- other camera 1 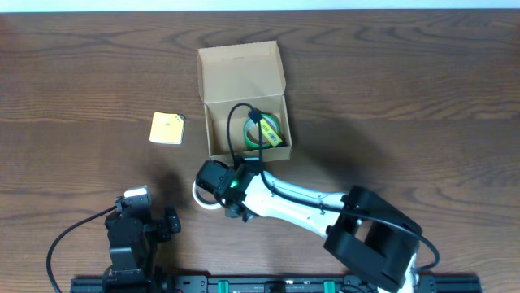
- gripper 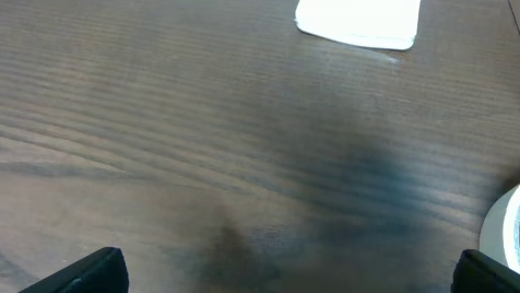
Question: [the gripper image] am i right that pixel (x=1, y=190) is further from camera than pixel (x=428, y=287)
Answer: yes

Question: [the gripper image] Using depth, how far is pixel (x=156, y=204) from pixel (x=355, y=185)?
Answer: approx 10.8 cm

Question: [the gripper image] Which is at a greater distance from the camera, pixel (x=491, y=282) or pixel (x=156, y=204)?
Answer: That's pixel (x=156, y=204).

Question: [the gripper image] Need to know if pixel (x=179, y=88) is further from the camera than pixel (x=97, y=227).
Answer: yes

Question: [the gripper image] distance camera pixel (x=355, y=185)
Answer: Maybe 19.0 cm.

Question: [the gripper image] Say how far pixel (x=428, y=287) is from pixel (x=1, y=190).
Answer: approx 23.2 cm

